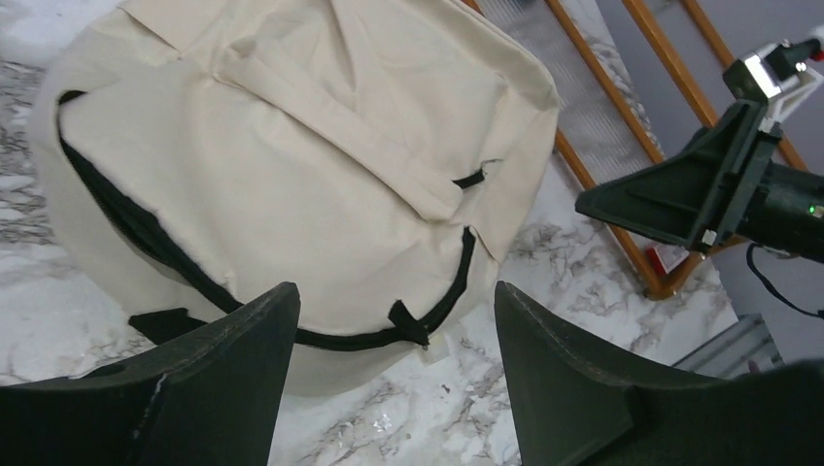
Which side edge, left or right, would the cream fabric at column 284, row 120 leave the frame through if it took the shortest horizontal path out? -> left
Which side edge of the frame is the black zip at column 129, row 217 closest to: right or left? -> left
